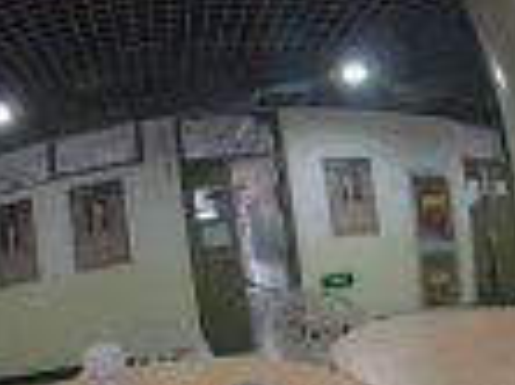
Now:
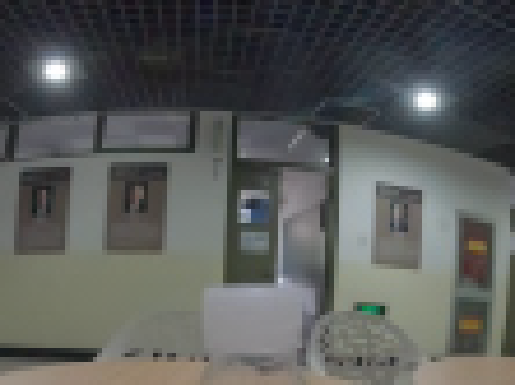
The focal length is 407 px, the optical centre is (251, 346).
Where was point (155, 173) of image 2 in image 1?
[110, 189]
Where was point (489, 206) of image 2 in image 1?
[439, 160]
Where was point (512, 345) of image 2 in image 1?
[485, 291]
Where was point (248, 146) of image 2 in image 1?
[197, 144]
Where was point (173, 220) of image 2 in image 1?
[136, 229]
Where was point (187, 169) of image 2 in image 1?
[140, 179]
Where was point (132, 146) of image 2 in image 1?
[84, 167]
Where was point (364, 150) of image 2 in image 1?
[306, 129]
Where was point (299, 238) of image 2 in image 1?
[265, 221]
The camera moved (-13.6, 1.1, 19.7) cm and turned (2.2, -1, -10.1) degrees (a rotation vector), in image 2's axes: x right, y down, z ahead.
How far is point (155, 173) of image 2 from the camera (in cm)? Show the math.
Match in image 1: (110, 189)
Lens distortion: too large to triangulate
Estimated depth ~ 377.1 cm
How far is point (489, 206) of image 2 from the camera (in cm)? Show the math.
Match in image 1: (439, 160)
Lens distortion: too large to triangulate
Estimated depth ~ 432.6 cm
